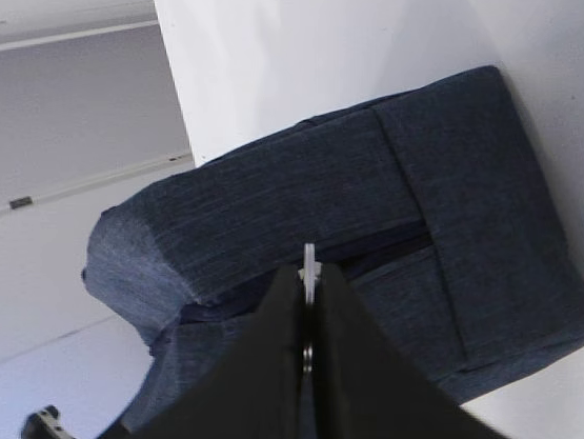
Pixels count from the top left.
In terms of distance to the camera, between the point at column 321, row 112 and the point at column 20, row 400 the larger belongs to the point at column 20, row 400.
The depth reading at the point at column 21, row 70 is 1.12 m.
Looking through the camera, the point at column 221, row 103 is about 0.59 m away.
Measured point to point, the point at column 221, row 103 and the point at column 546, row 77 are 0.42 m apart.
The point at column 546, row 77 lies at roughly 0.22 m from the camera.
